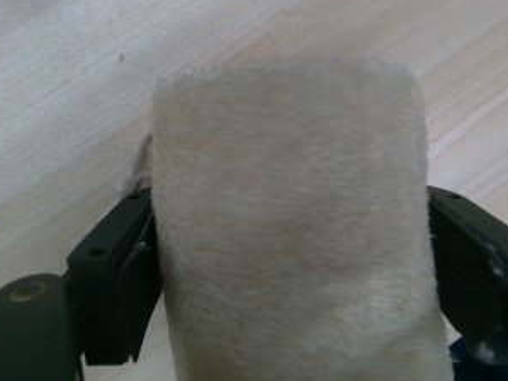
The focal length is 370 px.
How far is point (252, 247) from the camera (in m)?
0.068
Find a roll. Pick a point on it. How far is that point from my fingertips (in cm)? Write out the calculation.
Where the fingertips would meet: pixel (286, 210), depth ≈ 11.4 cm
Roll: pixel (289, 228), depth ≈ 6.7 cm
Forward = object depth - fingertip depth = 6.7 - 11.4 = -4.7 cm
Right of the fingertips ≈ -0.3 cm
Down from the fingertips ≈ 0.0 cm
Total distance = sqrt(forward^2 + right^2 + down^2) = sqrt((-4.7)^2 + (-0.3)^2 + 0.0^2) = 4.7 cm
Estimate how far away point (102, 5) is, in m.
0.097
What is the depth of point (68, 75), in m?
0.099
